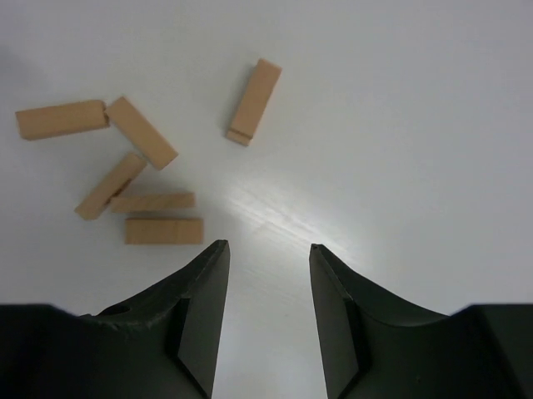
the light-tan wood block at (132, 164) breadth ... 2 centimetres
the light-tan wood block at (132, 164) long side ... 8 centimetres
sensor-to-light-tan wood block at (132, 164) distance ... 31 centimetres
